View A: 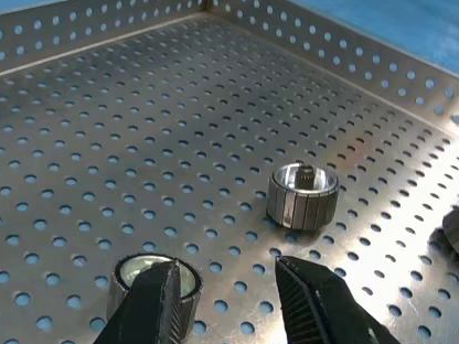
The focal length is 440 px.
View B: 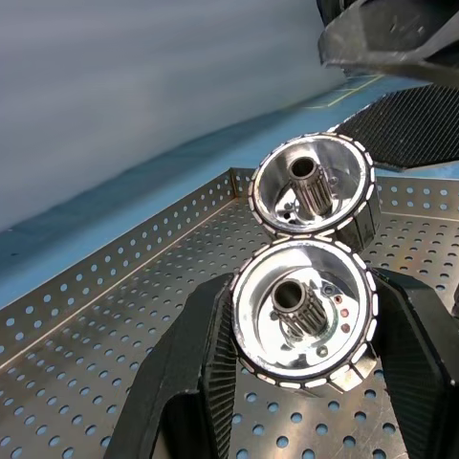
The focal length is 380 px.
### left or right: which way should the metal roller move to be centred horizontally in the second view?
left

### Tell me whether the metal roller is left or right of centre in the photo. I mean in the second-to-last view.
right

